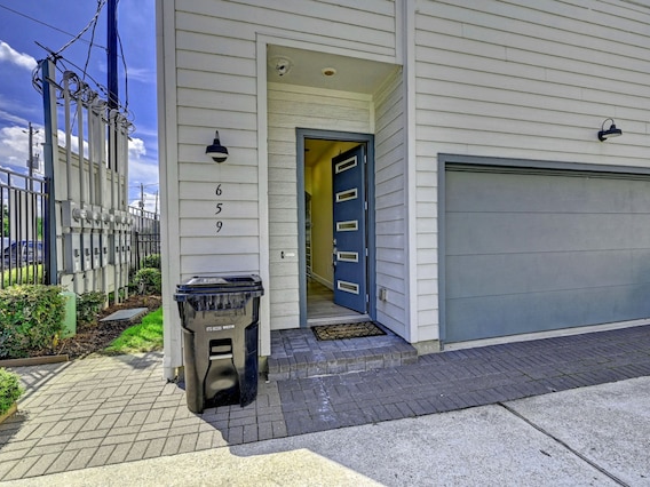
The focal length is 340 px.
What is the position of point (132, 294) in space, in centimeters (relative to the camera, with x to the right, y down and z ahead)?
(-390, 104, 704)

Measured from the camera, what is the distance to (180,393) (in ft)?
9.72

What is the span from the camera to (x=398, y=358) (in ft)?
11.3

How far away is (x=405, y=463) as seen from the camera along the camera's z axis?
199cm

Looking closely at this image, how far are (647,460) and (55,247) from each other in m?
6.27

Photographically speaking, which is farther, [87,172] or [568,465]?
[87,172]

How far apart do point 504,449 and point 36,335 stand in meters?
4.57

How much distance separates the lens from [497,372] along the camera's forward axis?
3.24 meters

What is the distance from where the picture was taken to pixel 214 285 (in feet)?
8.99

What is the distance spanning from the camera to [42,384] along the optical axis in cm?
318

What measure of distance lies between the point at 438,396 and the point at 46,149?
5580 millimetres

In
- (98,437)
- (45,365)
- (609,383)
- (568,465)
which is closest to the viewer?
(568,465)

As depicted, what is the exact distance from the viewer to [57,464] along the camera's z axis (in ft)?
6.86

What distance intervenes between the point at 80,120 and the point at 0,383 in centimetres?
438

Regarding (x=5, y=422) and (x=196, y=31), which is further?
(x=196, y=31)

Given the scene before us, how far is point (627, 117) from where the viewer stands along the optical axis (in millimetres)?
4350

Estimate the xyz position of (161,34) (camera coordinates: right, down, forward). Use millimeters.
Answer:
(-1459, -1877, 3110)

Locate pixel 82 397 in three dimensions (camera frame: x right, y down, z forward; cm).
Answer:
(-202, 129, 292)

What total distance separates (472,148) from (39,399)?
4.80 meters

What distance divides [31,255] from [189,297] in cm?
328

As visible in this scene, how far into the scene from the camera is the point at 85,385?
3.15m

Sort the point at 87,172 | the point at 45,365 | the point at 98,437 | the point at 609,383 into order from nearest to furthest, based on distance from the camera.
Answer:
the point at 98,437, the point at 609,383, the point at 45,365, the point at 87,172

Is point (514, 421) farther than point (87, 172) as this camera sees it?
No
